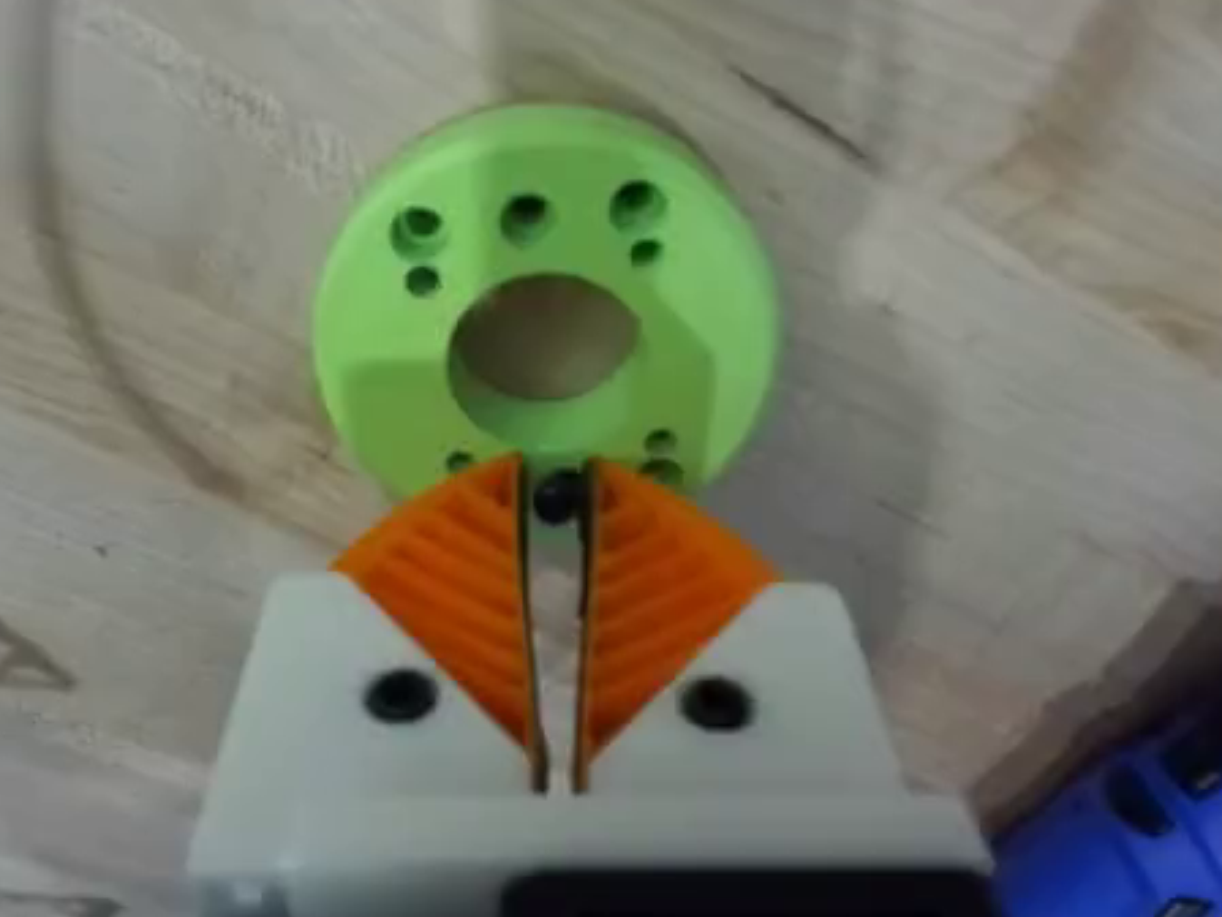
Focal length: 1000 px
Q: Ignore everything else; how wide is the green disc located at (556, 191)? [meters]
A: about 0.082m
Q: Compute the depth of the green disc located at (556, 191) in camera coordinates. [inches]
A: about 6.6in
